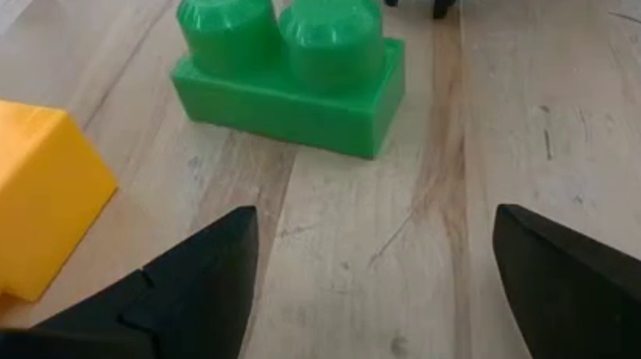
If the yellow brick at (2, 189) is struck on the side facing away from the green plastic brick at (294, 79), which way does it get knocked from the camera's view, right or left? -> right
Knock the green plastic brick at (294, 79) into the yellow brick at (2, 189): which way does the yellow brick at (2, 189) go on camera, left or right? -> left
